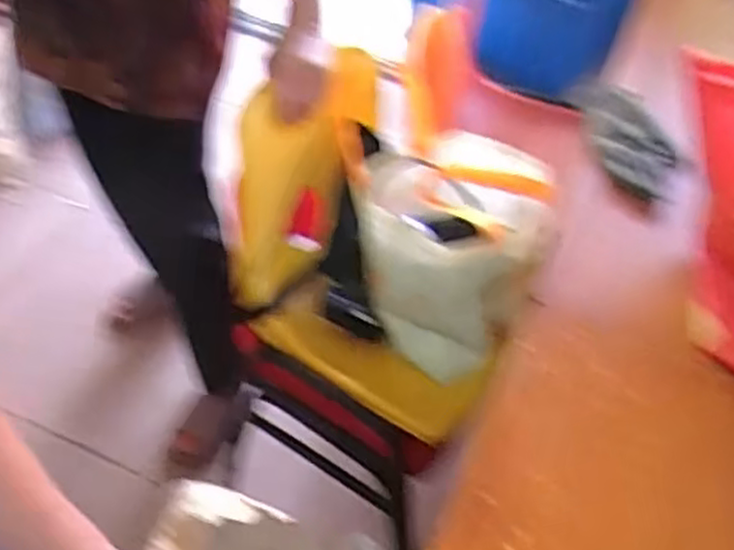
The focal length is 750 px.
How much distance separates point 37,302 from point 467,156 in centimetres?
95.6

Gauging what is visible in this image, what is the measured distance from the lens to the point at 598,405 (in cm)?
71.9

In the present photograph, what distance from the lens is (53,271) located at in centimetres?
149.7

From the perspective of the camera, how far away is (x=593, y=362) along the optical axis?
29.80 inches

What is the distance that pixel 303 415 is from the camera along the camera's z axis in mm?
1010

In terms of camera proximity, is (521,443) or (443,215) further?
(443,215)

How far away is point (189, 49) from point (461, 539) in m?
0.743

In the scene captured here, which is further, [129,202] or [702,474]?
[129,202]

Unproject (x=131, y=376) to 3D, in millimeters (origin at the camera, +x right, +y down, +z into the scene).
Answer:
(-440, 189, 1394)

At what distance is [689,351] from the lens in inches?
31.11

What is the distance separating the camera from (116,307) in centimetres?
144.0

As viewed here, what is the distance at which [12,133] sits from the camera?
5.378 feet

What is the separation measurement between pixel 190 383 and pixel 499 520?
825 mm

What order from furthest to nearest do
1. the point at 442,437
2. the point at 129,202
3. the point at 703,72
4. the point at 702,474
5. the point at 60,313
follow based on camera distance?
the point at 60,313 → the point at 129,202 → the point at 442,437 → the point at 703,72 → the point at 702,474

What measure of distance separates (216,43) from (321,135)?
197 millimetres

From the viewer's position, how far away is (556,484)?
0.660 metres

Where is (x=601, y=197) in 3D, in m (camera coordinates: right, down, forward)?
(0.312, -0.104, 0.993)

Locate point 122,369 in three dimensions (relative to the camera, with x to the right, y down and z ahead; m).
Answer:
(-0.460, 0.178, 1.405)

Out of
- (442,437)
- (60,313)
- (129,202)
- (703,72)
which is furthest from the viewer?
(60,313)

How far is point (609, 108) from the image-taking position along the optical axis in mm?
1124

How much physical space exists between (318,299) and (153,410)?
52.1 centimetres

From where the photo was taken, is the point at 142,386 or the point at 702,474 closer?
the point at 702,474

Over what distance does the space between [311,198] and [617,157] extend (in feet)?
1.405
